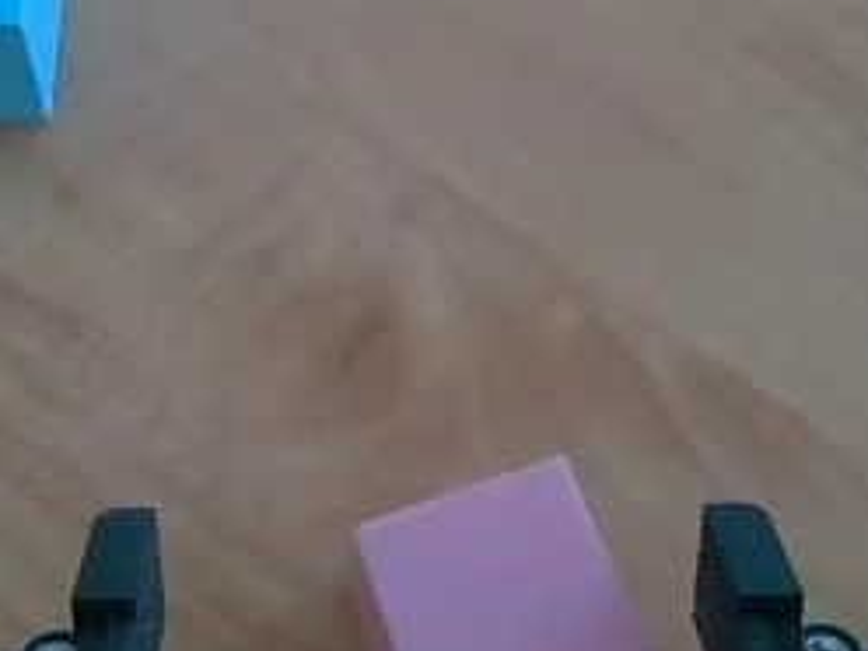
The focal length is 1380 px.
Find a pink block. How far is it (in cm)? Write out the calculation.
Position in the image: (498, 610)
Endpoints: (382, 650), (618, 571)
Span in pixels = sqrt((618 - 382)**2 + (650 - 571)**2) = 249 px
True span ~ 3.1 cm
Depth = focal length * true span / span in pixels = 1380 * 3.1 / 249 = 17.2 cm
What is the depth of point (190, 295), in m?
0.22
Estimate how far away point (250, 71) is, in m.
0.24
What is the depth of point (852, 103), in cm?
24.5
